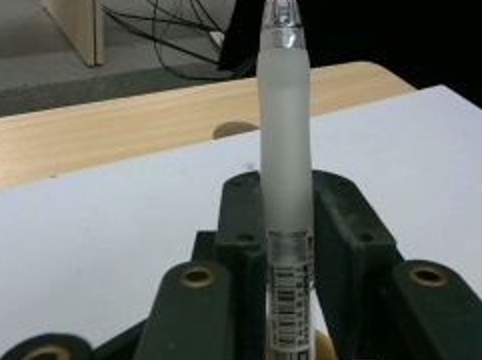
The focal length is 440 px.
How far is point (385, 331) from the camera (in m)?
0.072
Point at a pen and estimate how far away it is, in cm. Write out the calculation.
Pixel: (283, 57)
Opposite edges: (263, 196), (311, 195)
Apparent size = √((311 − 263)² + (196 − 195)²) = 48 px
Physical size ≈ 1.0 cm
Depth = focal length × physical size / apparent size = 440 × 1.0 / 48 = 9.2 cm
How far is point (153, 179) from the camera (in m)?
0.275
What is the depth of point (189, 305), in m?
0.063
